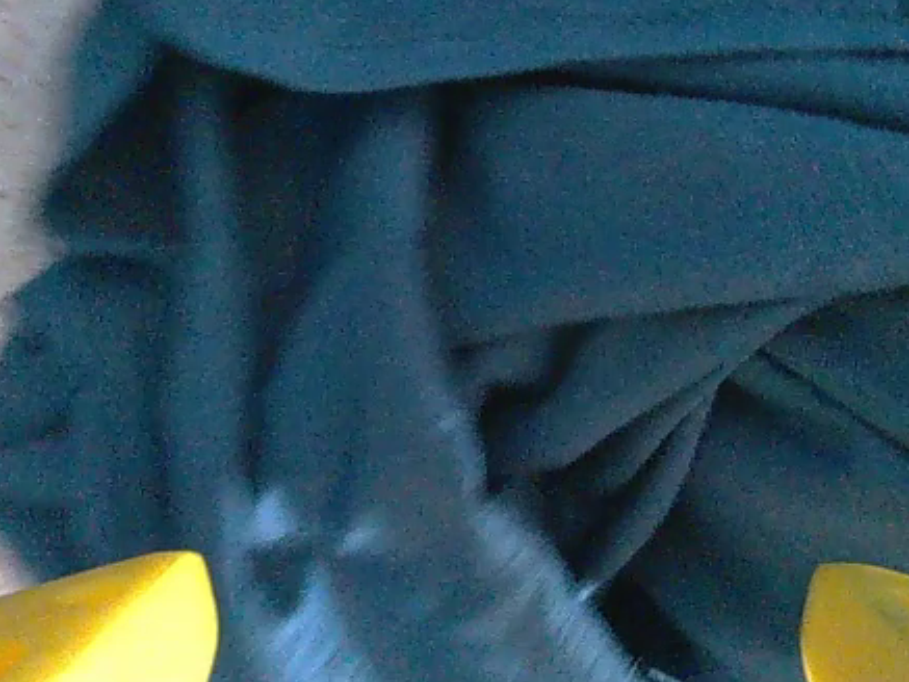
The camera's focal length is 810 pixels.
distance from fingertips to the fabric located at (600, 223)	66mm.
